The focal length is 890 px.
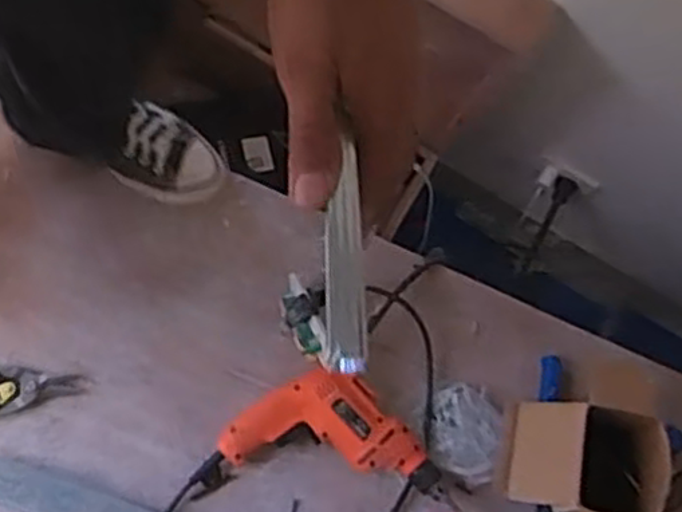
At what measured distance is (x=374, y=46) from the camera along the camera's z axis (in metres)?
0.439

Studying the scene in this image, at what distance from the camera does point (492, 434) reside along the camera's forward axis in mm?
1076

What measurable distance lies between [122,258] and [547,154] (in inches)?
34.17

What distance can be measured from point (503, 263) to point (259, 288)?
847 mm

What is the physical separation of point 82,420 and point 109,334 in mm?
106

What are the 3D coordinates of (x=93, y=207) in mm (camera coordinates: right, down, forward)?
(-313, -61, 1088)

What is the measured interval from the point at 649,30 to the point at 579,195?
0.305 m

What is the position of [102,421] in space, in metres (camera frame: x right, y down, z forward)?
(-0.284, 0.195, 1.033)

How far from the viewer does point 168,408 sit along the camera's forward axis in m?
1.043

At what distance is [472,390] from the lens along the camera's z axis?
1.105m

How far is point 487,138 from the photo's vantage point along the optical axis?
171.3 centimetres

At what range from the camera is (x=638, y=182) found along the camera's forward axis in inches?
61.62

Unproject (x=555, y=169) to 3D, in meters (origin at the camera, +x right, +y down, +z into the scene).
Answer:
(0.371, -0.156, 1.652)

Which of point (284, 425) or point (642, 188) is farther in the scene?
point (642, 188)

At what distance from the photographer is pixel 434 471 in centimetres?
106.4

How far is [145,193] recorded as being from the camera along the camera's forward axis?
1094mm

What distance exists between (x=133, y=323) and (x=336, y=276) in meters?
0.676

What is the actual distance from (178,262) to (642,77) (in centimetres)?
84.9

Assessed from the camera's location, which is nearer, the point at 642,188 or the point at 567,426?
the point at 567,426

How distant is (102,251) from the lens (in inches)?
42.52
